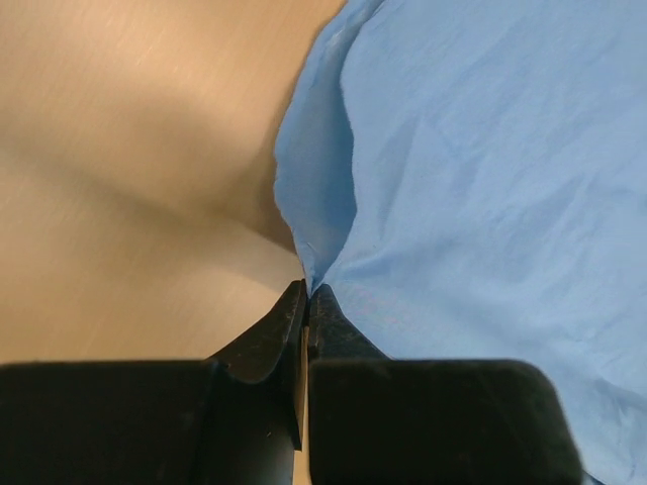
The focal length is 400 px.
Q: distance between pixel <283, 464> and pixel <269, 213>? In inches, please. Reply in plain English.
A straight line from pixel <283, 464> to pixel <269, 213> would be 4.9 in long.
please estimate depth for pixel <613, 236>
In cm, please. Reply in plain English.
Pixel <613, 236> has a depth from the camera of 25.2 cm.
